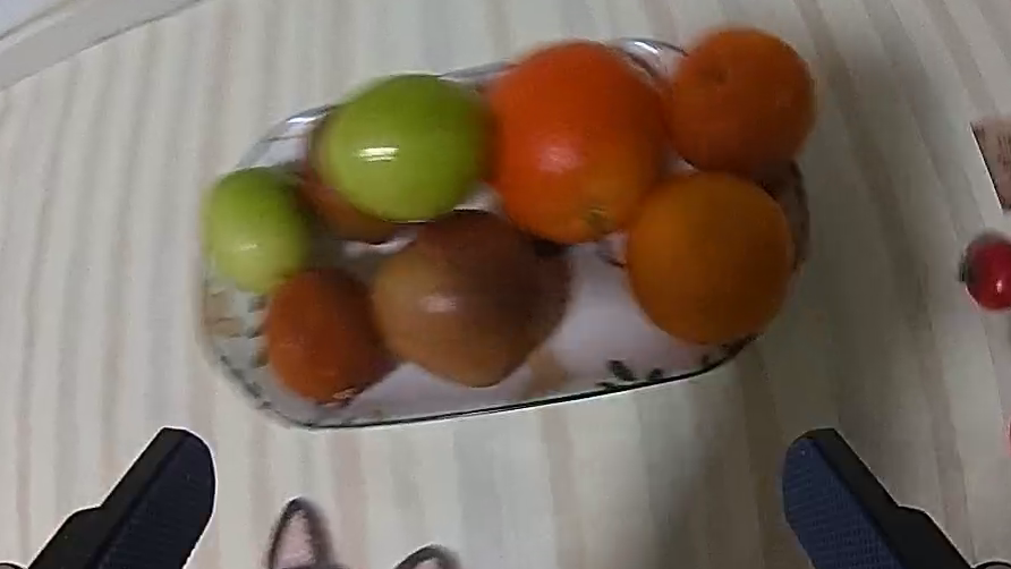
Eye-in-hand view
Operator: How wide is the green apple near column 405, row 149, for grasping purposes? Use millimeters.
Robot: Looks like 60 millimeters.
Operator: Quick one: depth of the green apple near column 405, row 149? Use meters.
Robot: 0.236 meters from the camera.
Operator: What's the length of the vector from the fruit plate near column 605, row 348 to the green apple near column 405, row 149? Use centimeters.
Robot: Close to 11.5 centimeters.
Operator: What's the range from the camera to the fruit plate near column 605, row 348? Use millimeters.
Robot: Around 277 millimeters.
